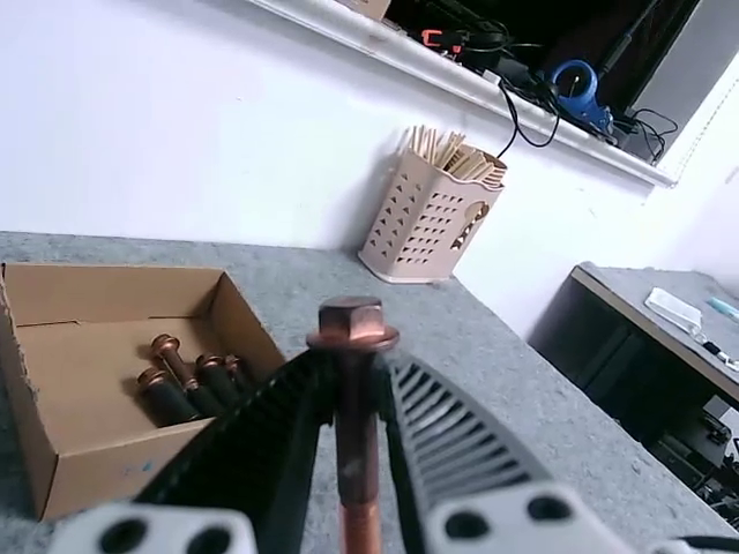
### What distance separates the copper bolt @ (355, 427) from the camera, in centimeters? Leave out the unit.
12.6

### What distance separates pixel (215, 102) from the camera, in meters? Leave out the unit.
0.476

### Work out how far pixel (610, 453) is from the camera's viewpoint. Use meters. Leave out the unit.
0.587

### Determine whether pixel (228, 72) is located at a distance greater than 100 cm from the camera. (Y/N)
N

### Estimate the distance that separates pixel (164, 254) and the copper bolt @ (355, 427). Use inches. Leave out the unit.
17.2

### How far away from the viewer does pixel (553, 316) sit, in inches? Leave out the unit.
48.8

